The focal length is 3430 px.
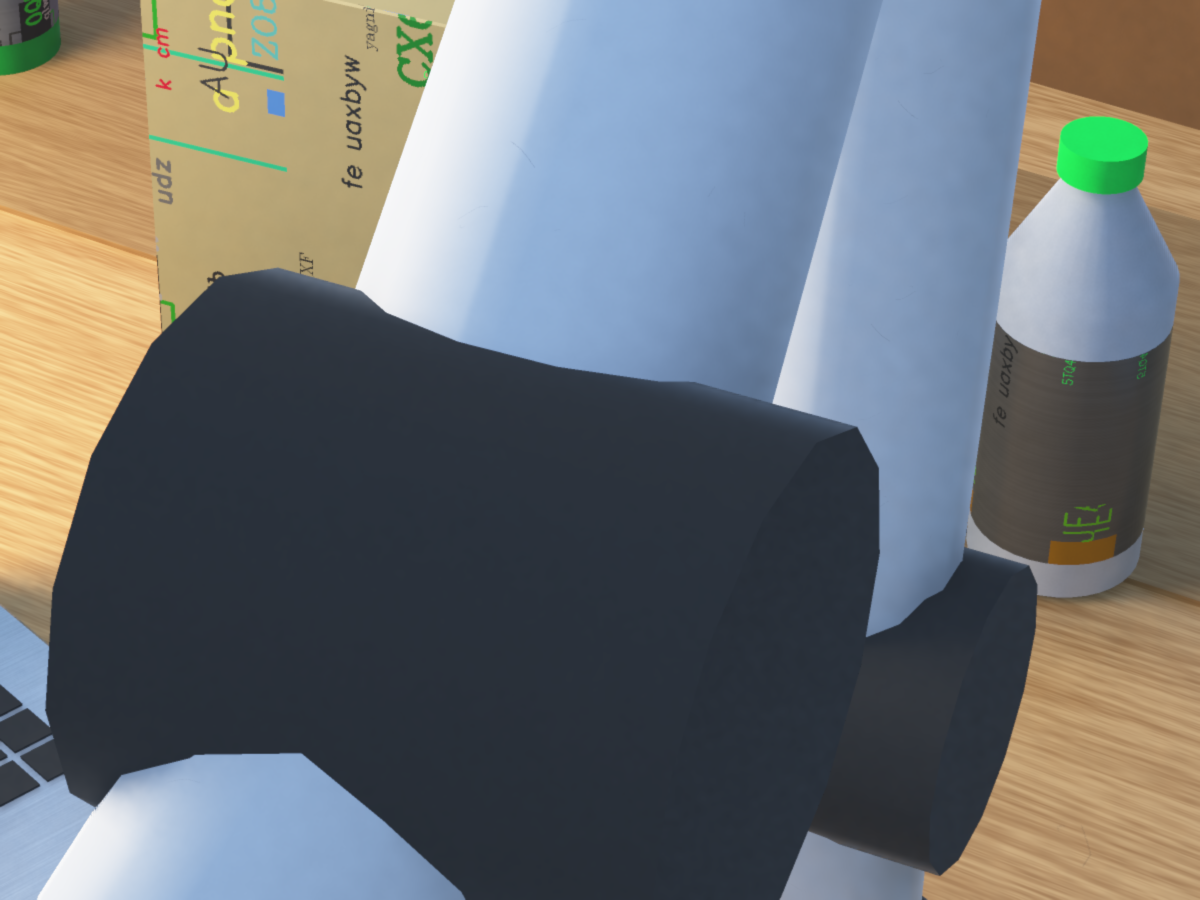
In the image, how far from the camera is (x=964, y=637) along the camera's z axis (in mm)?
922

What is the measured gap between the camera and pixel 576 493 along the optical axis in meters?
0.480

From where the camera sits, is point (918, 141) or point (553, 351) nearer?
point (553, 351)

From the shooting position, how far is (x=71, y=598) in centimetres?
49.5

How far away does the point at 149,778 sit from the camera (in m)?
0.502

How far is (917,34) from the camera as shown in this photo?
2.738 ft

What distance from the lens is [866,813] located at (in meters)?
0.934

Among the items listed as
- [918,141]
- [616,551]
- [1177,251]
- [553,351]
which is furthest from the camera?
[1177,251]

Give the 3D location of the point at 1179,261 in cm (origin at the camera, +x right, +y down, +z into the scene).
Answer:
(24.2, -7.9, 143.4)

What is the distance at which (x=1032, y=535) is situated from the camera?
4.057 ft

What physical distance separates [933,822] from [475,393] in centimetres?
45.9

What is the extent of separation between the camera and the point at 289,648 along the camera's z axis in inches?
19.04

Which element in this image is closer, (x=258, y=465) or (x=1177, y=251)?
(x=258, y=465)

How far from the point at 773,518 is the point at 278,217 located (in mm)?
755

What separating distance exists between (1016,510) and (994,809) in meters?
0.125

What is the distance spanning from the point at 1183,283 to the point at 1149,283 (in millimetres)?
244

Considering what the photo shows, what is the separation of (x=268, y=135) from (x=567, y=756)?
75.0 cm

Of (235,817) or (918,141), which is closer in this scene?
(235,817)

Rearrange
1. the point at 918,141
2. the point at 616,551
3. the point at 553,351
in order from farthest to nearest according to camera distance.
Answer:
1. the point at 918,141
2. the point at 553,351
3. the point at 616,551

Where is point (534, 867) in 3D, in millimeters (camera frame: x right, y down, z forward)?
(-9, 58, 478)

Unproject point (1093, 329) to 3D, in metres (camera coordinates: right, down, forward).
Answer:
(0.170, -0.041, 1.181)

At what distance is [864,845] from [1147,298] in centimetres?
30.5

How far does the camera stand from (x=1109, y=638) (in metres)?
1.236
